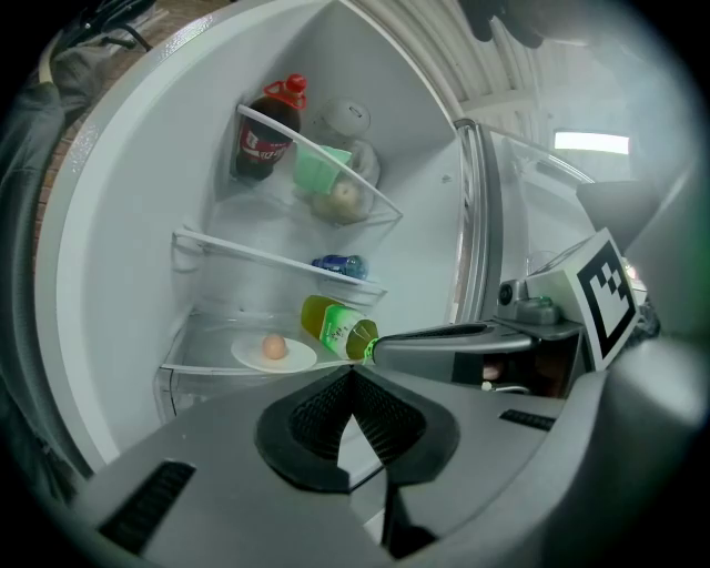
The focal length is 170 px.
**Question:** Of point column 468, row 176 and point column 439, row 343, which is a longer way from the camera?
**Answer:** point column 468, row 176

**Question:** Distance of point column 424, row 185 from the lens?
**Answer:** approximately 37.4 cm

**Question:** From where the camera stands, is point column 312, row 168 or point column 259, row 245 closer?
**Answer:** point column 312, row 168

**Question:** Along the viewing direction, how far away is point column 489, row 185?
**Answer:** approximately 25.5 cm

